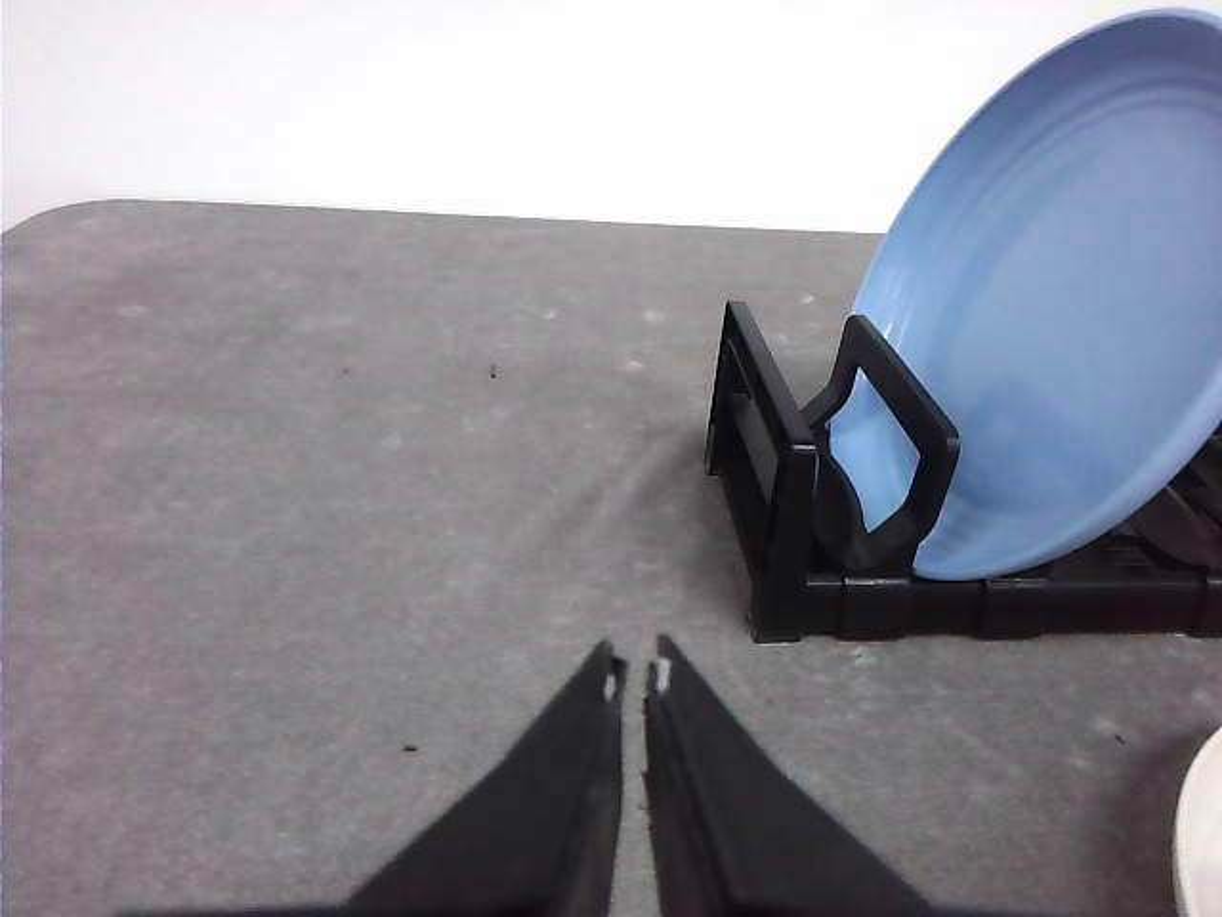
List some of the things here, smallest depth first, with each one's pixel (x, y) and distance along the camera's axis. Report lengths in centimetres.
black dish rack: [814, 568], 30.9 cm
blue plate: [1053, 279], 32.2 cm

